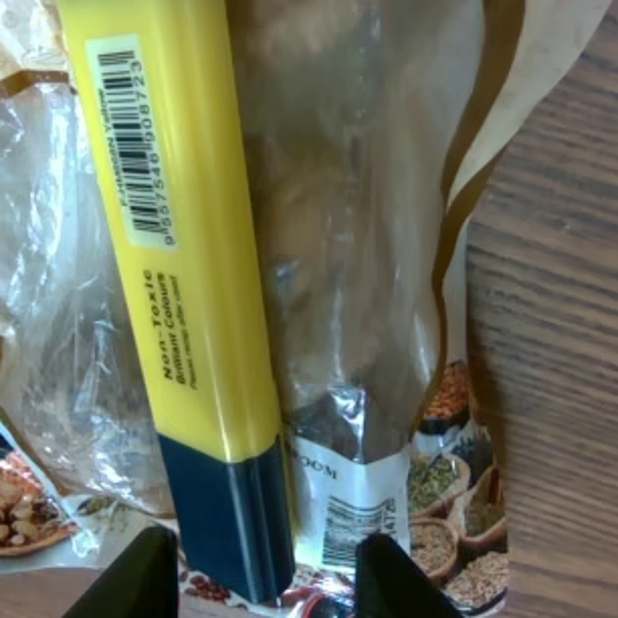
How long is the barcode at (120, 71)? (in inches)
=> 1.1 in
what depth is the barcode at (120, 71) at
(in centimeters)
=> 8.9 cm
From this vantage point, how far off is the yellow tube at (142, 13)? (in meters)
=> 0.083 m
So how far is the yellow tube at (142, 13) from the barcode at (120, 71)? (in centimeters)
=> 0.9 cm
